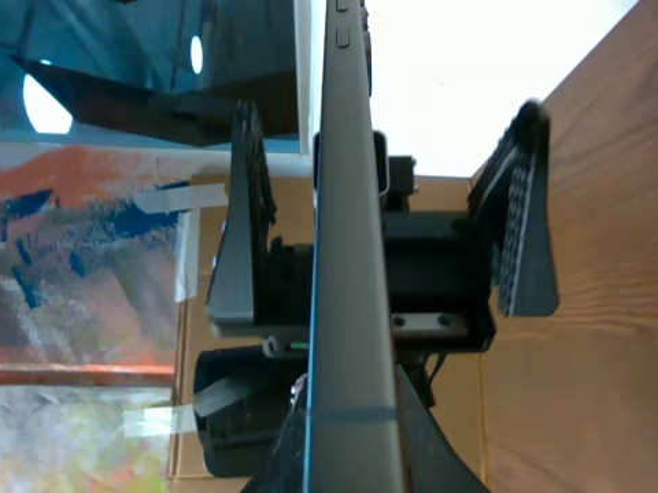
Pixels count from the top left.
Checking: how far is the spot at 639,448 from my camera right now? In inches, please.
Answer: 17.6 in
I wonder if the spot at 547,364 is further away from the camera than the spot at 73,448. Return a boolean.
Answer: false
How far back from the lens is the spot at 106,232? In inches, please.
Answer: 33.6 in
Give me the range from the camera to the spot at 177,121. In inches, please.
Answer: 33.0 in
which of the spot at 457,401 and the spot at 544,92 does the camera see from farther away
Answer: the spot at 457,401
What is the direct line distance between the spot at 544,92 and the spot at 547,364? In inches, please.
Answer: 15.6 in
